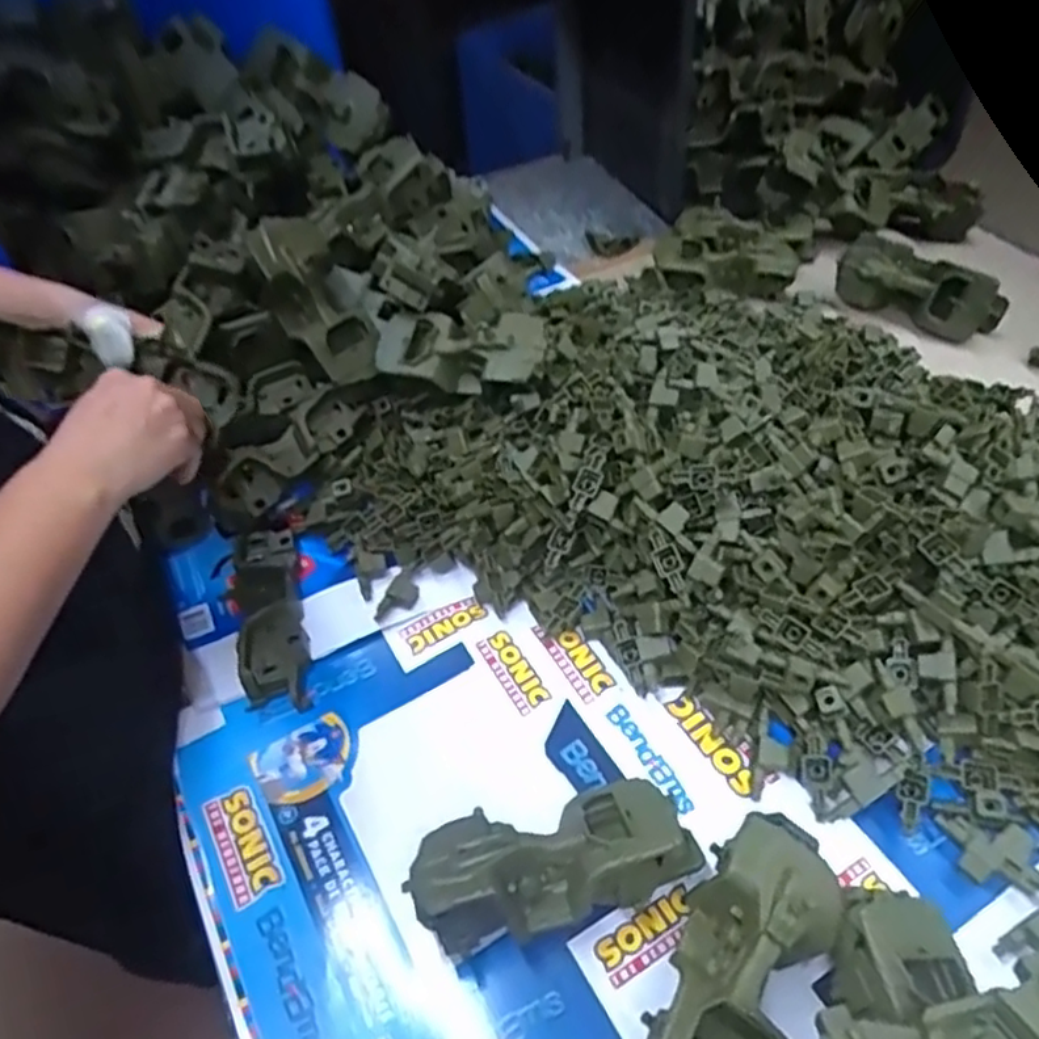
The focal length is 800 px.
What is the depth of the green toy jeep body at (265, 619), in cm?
70.5
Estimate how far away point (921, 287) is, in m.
0.912
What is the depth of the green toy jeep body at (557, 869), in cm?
53.1
